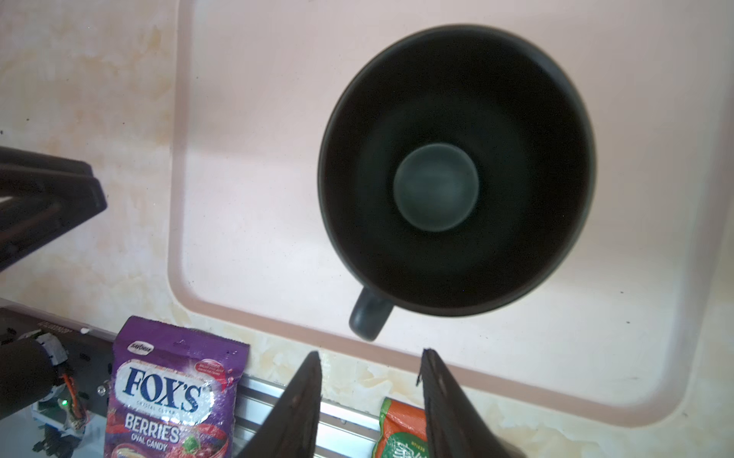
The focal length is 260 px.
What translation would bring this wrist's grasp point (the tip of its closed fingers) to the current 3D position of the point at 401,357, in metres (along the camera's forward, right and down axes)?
(0.104, 0.025, 0.047)

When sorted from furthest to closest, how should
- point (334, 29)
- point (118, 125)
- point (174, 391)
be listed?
1. point (118, 125)
2. point (174, 391)
3. point (334, 29)

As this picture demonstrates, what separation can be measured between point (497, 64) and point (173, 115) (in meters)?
0.267

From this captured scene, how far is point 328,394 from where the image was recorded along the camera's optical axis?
0.217m

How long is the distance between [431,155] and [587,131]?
0.096 m

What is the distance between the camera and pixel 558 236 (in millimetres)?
85

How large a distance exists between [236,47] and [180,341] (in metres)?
0.247

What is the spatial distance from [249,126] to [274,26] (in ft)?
0.247

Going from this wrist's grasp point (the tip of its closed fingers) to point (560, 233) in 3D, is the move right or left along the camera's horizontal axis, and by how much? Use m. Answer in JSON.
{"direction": "right", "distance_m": 0.064}

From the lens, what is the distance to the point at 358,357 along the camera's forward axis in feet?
0.682

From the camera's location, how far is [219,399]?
0.721ft

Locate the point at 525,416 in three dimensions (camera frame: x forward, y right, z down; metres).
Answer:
(0.183, 0.112, 0.130)

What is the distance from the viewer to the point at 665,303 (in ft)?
0.521

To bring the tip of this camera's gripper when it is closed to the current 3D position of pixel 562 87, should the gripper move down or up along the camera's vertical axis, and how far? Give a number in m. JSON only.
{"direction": "up", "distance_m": 0.089}

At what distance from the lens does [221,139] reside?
8.69 inches

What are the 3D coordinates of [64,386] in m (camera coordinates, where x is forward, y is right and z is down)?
(0.261, -0.308, 0.156)

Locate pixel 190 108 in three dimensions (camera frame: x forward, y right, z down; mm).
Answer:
(228, -158, -94)

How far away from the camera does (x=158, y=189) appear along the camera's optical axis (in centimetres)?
24.1

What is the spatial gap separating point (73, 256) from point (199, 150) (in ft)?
0.623

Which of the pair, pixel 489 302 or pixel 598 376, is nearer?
pixel 489 302

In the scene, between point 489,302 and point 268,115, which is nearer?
point 489,302

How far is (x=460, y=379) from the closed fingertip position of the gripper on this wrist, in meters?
0.127

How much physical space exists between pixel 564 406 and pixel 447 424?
16.0cm

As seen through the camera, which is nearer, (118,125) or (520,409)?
(520,409)

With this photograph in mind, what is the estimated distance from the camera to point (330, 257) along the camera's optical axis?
8.09 inches

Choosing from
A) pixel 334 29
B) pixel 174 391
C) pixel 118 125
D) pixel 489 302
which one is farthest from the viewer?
pixel 118 125

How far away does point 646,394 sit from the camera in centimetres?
16.3
